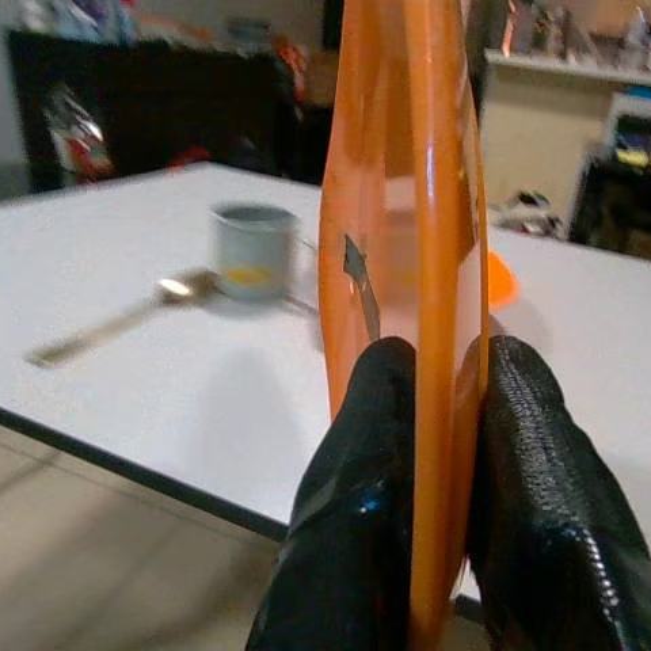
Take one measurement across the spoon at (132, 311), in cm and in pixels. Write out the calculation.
Physical span: about 16.7 cm
Endpoints: (26, 359), (214, 275)
Span in pixels = sqrt((214 - 26)^2 + (359 - 275)^2) = 206 px
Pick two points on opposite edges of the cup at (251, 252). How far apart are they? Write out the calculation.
Physical span: about 6.8 cm
Endpoints: (216, 252), (292, 252)
Span in pixels = 292 - 216 = 76 px
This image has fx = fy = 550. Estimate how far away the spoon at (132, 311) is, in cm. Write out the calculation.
Depth = focal length * physical span / span in pixels = 550 * 16.7 / 206 = 44.6 cm
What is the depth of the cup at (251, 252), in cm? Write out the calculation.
Depth = focal length * physical span / span in pixels = 550 * 6.8 / 76 = 49.2 cm
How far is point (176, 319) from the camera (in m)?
0.472
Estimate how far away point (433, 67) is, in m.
0.063
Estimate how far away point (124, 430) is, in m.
0.341
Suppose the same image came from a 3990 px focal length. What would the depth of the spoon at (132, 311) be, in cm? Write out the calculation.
Depth = focal length * physical span / span in pixels = 3990 * 16.7 / 206 = 323.5 cm
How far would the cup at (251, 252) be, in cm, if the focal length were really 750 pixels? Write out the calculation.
Depth = focal length * physical span / span in pixels = 750 * 6.8 / 76 = 67.1 cm
